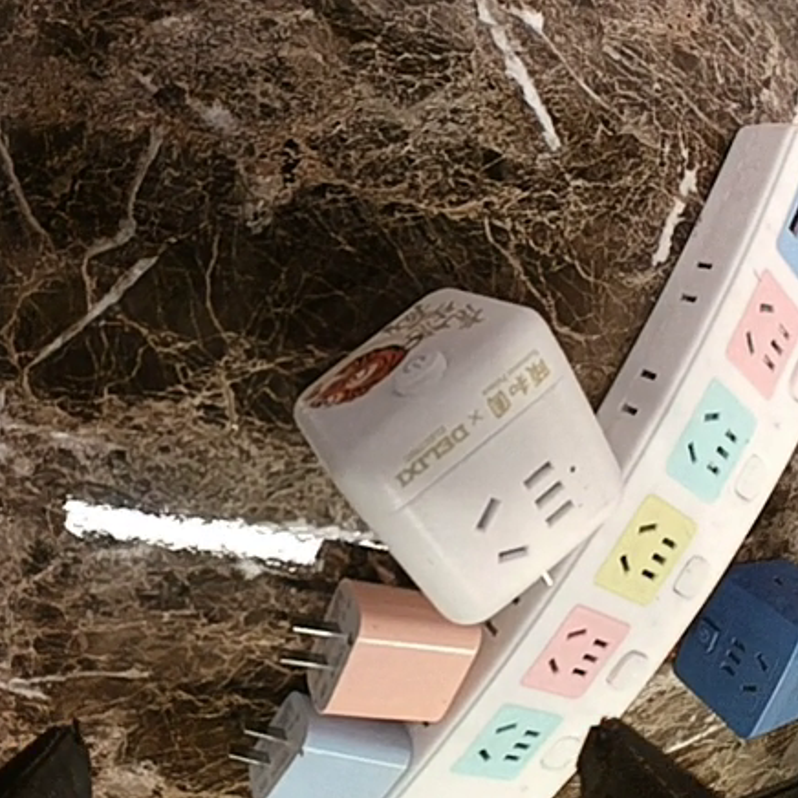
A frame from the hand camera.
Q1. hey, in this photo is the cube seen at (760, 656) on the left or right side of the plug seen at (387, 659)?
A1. right

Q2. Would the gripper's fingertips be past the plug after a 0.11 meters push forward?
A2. yes

